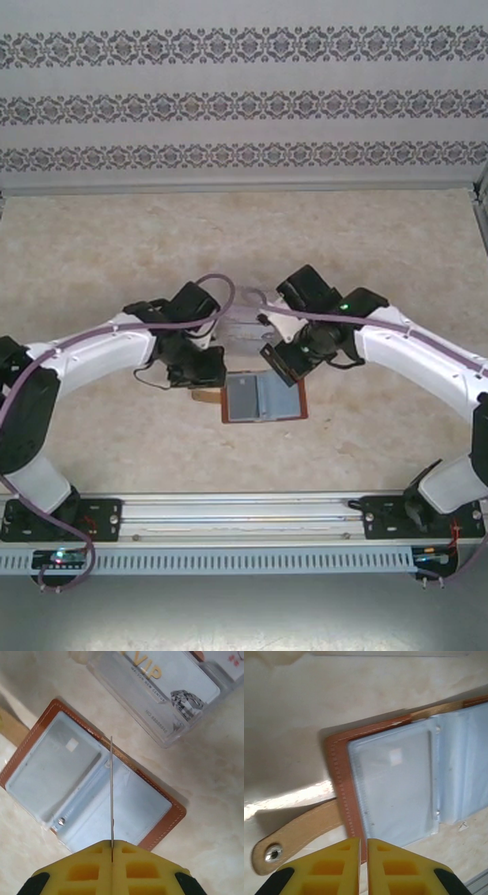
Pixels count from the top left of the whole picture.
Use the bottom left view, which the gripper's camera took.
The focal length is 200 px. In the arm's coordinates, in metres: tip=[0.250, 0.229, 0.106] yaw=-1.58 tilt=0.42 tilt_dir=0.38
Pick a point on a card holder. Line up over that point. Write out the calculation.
Card holder: at (137, 804)
Going straight down, the gripper lands at: (128, 809)
Gap right in the image ≈ 0.008 m
Gap up in the image ≈ 0.005 m
Image right, in the arm's axes = (cos(yaw), sin(yaw)) = (cos(-1.58), sin(-1.58)) = (-0.009, -1.000)
Image up, in the arm's axes = (-sin(yaw), cos(yaw)) = (1.000, -0.009)
Move = gap right * image right + gap up * image up = 0.008 * (-0.009, -1.000) + 0.005 * (1.000, -0.009) = (0.005, -0.008) m
New position = tip + move = (0.250, 0.229) + (0.005, -0.008) = (0.255, 0.221) m
Length of the move = sqrt(0.005^2 + (-0.008)^2) = 0.009 m
Lined up before the move (within 0.02 m)? 0.009 < 0.02, so yes
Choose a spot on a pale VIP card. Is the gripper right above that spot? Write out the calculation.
Pale VIP card: at (152, 681)
Going straight down, the gripper lands at: (128, 809)
Gap right in the image ≈ 0.020 m
Gap up in the image ≈ 0.101 m
Image right, in the arm's axes = (cos(yaw), sin(yaw)) = (cos(-1.58), sin(-1.58)) = (-0.009, -1.000)
Image up, in the arm's axes = (-sin(yaw), cos(yaw)) = (1.000, -0.009)
Move = gap right * image right + gap up * image up = 0.020 * (-0.009, -1.000) + 0.101 * (1.000, -0.009) = (0.101, -0.021) m
New position = tip + move = (0.250, 0.229) + (0.101, -0.021) = (0.351, 0.208) m
Length of the move = sqrt(0.101^2 + (-0.021)^2) = 0.103 m
Lined up (within 0.02 m)? 0.103 >= 0.02, so no
